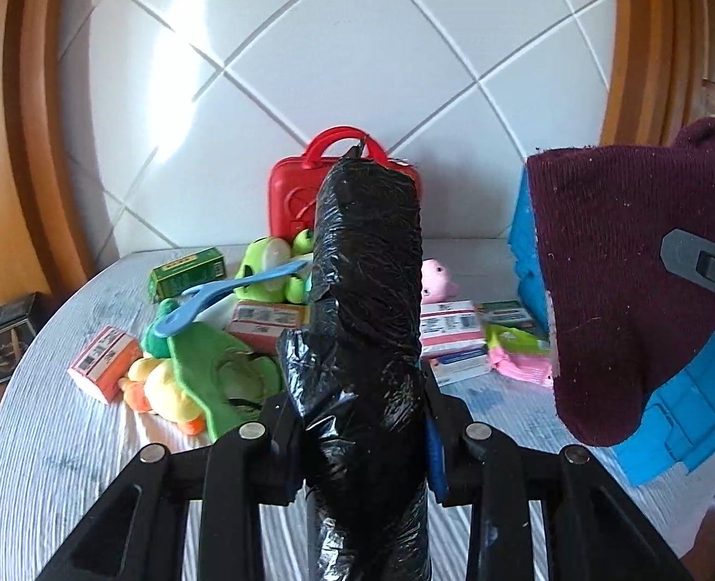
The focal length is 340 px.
measured depth of the green box at (x=186, y=271) = 60.2cm
measured depth of the orange box at (x=104, y=361) = 39.1cm
measured depth of the blue spoon at (x=215, y=291) = 46.3cm
measured depth of the pink plush toy at (x=439, y=280) = 52.4cm
measured depth of the red case at (x=297, y=196) = 57.1cm
